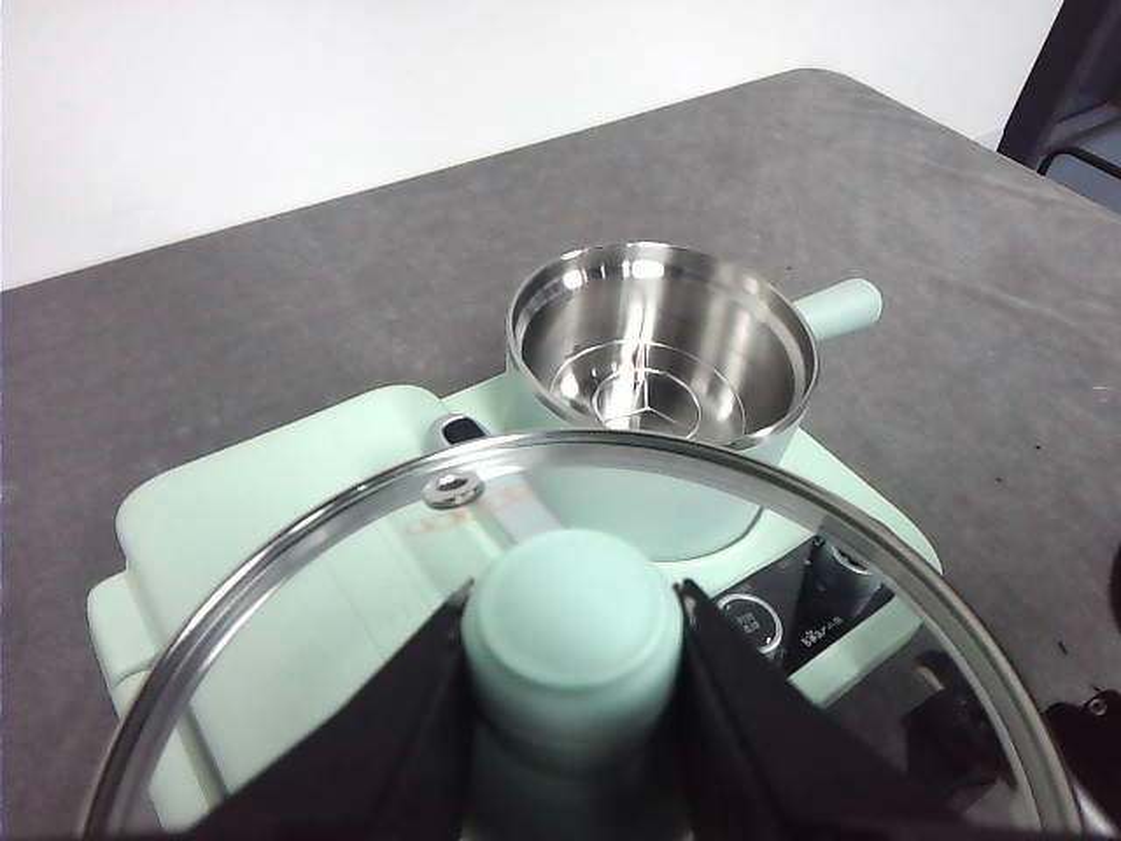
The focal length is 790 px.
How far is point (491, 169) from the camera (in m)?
0.764
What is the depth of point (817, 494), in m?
0.173
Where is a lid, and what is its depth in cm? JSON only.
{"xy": [286, 652], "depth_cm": 32.3}
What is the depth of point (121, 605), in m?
0.340
